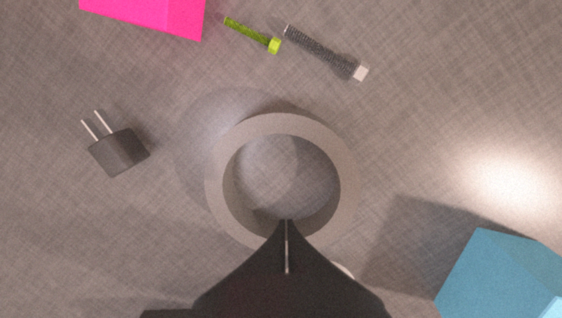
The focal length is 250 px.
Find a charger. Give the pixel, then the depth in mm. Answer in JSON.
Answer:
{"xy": [114, 146], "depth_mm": 157}

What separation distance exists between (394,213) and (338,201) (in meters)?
0.05

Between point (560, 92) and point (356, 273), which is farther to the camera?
point (356, 273)

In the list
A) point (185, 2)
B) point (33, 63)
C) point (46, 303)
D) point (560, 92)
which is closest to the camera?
point (185, 2)

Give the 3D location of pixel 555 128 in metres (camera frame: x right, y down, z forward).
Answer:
(0.171, -0.019, 0.153)

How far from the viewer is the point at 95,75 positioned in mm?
168

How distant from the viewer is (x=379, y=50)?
14.8cm

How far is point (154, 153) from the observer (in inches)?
7.20

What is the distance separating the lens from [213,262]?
212 millimetres

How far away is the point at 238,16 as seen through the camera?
14.8 cm

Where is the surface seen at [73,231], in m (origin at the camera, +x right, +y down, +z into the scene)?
(-0.180, 0.063, 0.214)

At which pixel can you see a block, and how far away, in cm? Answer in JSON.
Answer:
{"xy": [503, 279], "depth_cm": 15.1}

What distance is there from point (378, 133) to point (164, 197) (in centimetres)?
16.7

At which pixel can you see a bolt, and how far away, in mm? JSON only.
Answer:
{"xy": [334, 58], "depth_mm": 143}

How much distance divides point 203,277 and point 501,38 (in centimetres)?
27.2

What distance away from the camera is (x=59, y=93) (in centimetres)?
17.4

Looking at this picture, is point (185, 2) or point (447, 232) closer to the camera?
point (185, 2)

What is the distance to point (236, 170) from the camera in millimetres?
182

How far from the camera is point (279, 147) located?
0.568ft

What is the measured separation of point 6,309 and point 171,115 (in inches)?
11.55
